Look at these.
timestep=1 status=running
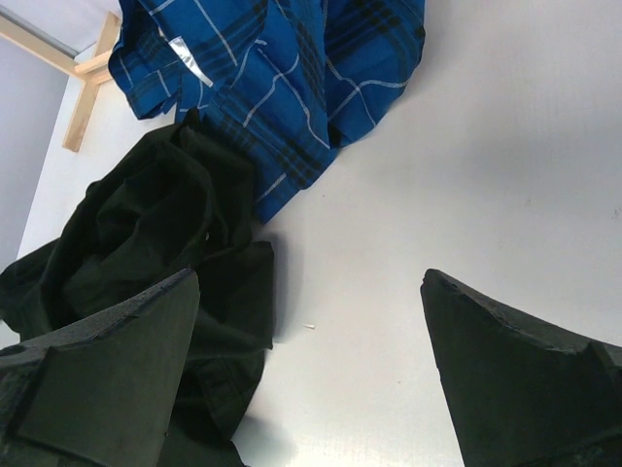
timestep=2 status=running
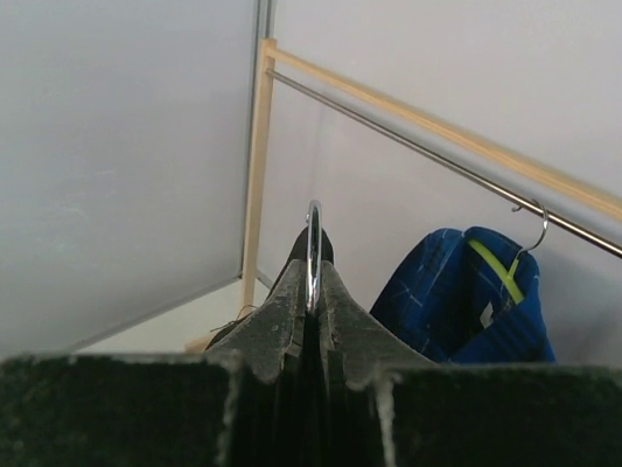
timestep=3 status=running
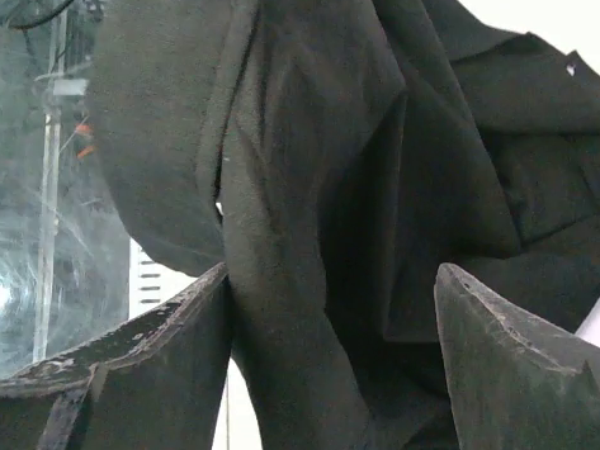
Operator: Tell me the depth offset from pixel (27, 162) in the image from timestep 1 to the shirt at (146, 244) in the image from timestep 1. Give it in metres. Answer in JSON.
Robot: {"value_m": -0.471}
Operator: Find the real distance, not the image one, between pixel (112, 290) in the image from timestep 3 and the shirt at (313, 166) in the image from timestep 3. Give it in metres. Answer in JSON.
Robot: {"value_m": 0.338}
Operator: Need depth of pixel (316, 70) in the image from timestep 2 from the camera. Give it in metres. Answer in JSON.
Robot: {"value_m": 0.588}
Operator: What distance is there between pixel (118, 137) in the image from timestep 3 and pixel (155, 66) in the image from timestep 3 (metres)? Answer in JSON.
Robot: {"value_m": 0.022}
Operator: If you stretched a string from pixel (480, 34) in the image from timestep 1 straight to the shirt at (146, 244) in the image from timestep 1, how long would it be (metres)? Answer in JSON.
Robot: {"value_m": 0.313}
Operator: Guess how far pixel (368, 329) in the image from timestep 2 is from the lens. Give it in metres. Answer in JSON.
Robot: {"value_m": 0.090}
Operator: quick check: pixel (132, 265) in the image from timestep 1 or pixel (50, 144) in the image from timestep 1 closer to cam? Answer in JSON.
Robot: {"value": "pixel (132, 265) in the image from timestep 1"}
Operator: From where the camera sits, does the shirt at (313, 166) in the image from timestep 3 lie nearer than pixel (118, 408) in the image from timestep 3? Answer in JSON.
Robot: {"value": false}
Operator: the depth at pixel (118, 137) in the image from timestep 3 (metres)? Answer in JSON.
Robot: {"value_m": 0.134}
